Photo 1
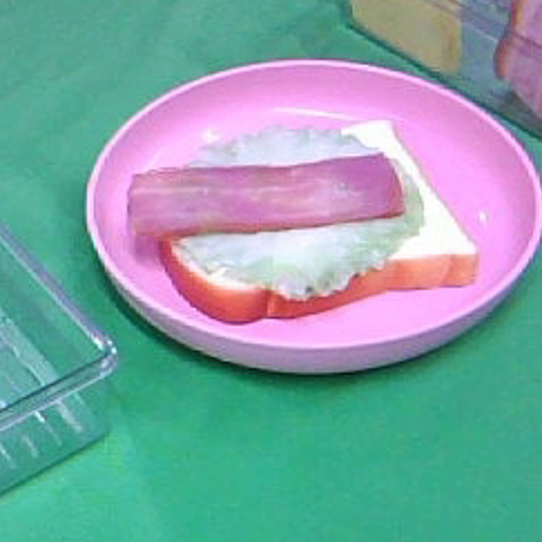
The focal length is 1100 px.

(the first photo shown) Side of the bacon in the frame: left.
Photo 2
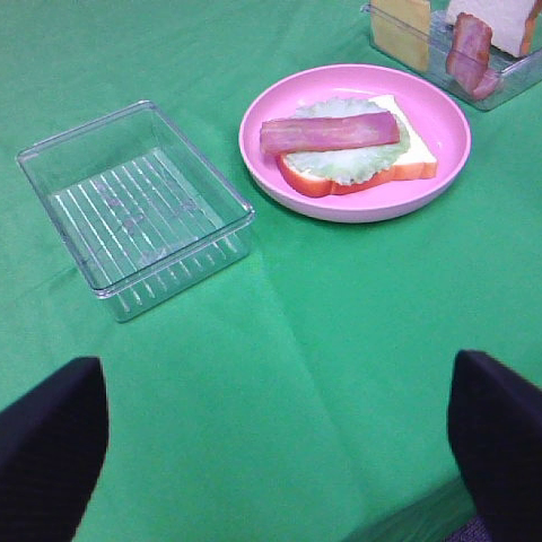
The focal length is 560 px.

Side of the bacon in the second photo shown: right.
